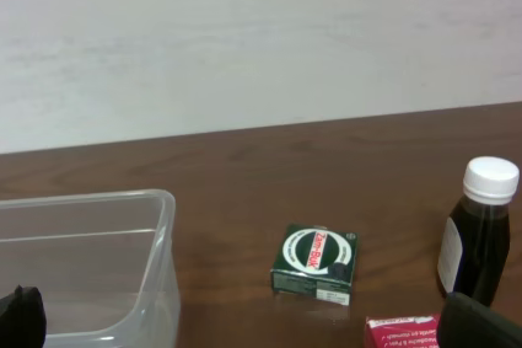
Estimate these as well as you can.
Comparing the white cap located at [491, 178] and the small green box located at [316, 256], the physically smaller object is the white cap.
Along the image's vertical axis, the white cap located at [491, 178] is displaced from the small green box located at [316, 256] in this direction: up.
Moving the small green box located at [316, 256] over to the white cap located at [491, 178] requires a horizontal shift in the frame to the right.
